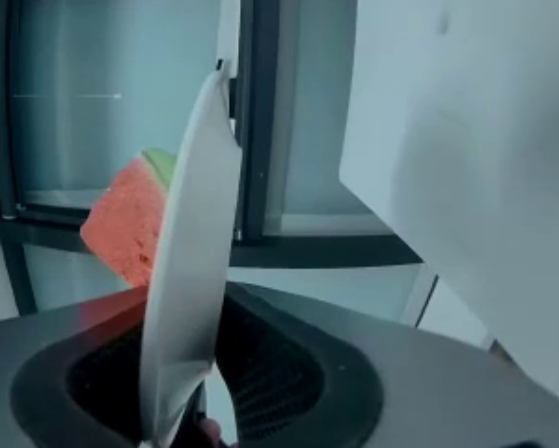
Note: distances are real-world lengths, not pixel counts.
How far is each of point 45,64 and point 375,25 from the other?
910 mm

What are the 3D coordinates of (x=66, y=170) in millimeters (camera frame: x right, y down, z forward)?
(-693, -146, 741)

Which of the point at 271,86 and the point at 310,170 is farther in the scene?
the point at 310,170

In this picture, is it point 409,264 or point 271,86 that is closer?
point 271,86

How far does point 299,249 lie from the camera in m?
0.931

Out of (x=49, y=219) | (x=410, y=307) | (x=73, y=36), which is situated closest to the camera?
(x=73, y=36)

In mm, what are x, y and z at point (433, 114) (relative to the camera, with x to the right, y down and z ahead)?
(195, -122, 326)

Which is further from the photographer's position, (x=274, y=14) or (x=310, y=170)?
(x=310, y=170)

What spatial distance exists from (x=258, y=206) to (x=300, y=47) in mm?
498

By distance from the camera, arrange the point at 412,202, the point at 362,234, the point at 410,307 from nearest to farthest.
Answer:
the point at 412,202, the point at 362,234, the point at 410,307

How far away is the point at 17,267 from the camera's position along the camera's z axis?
0.828m

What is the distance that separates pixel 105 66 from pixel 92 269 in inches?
29.15

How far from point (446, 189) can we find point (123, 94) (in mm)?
812

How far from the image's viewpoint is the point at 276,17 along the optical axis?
63.7 cm

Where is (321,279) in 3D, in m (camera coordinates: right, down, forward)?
(0.157, 0.204, 1.099)

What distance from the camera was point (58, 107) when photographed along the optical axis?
641 millimetres

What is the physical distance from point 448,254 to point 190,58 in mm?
754

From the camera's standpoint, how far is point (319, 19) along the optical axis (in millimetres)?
713

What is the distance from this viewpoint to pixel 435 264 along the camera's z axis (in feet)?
1.114

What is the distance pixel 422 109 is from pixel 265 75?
493 mm

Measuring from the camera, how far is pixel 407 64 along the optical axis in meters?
0.354

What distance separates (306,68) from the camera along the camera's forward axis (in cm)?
77.0

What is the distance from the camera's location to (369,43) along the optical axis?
0.432 m
